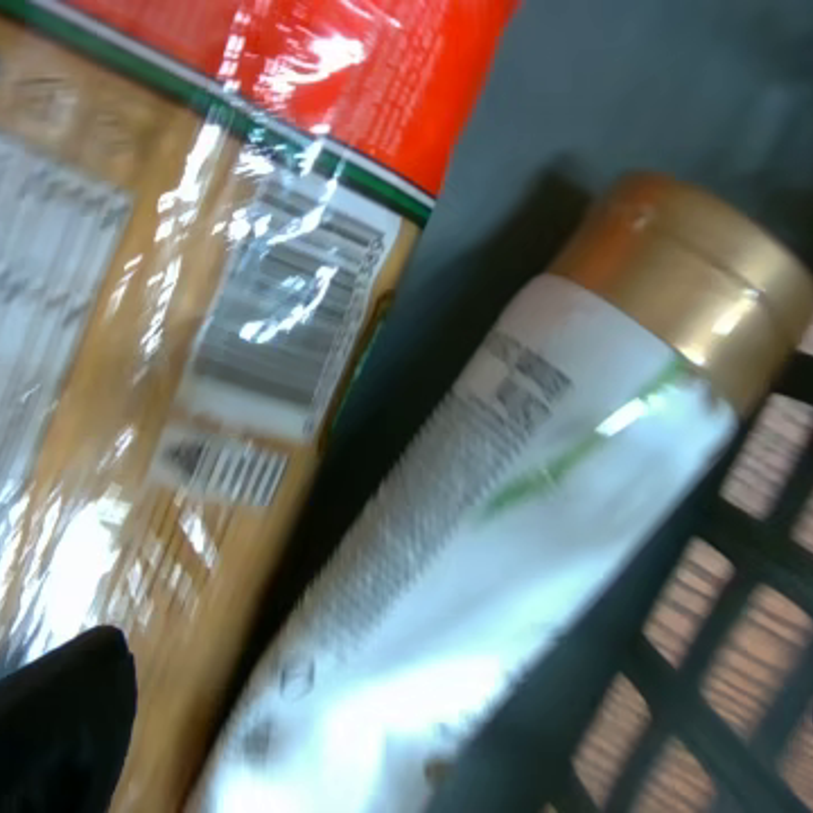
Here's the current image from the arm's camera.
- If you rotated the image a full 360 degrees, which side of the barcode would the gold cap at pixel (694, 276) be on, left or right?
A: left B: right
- B
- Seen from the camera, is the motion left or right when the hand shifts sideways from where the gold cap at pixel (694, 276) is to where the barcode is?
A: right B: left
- B
